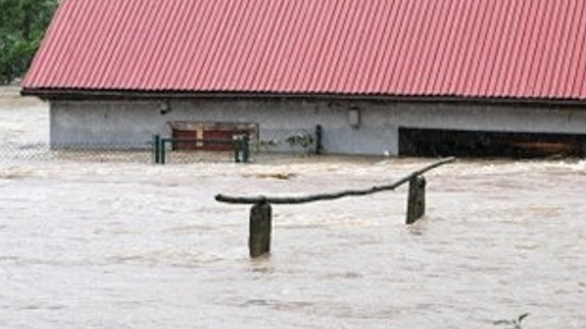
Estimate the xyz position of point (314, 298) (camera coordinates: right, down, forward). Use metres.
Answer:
(0.23, 1.40, 18.64)

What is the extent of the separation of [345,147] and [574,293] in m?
17.3

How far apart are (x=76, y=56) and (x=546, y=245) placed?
1708cm

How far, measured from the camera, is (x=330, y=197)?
73.8ft

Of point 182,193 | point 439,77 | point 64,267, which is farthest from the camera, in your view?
point 439,77

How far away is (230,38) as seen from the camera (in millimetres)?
37696

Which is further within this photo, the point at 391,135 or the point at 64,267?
the point at 391,135

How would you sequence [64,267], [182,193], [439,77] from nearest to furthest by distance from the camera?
[64,267] < [182,193] < [439,77]

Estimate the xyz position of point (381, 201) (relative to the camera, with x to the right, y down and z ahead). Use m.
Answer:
(1.40, 0.59, 28.17)

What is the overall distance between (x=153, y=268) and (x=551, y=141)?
609 inches

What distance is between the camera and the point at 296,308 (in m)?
17.9

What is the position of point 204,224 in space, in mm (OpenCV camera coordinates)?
(-1276, 864, 25629)

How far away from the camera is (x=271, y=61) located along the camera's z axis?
36.7 m

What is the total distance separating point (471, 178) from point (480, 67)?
4.33 m

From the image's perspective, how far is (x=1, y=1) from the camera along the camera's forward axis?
179 feet

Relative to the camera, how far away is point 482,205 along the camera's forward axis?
27.5 meters

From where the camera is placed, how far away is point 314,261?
71.0 feet

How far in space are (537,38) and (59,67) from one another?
10.1 metres

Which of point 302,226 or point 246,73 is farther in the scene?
point 246,73

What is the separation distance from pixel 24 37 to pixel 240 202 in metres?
35.9

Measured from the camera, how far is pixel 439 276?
20.4 meters

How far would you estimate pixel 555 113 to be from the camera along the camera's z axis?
1361 inches

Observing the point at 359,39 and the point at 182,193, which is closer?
the point at 182,193
